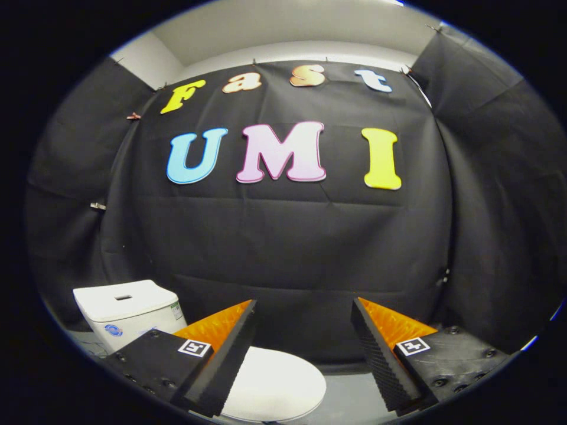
How far off is the surface at (256,342) from the surface at (221,296)?
=> 286 mm.
The surface at (332,227) is how far from the camera?
=> 707 mm.
Q: distance between the surface at (397,120) and the surface at (250,94)?
=> 864 mm.
How far does the camera sit from the surface at (221,296)?
=> 717 mm.
Using depth, how far is the surface at (332,227) from the surface at (323,217)?
=> 57 mm.
How far from the camera would you say the surface at (323,217) is?
=> 723 mm.
The surface at (250,94) — depth?
=> 967 mm.
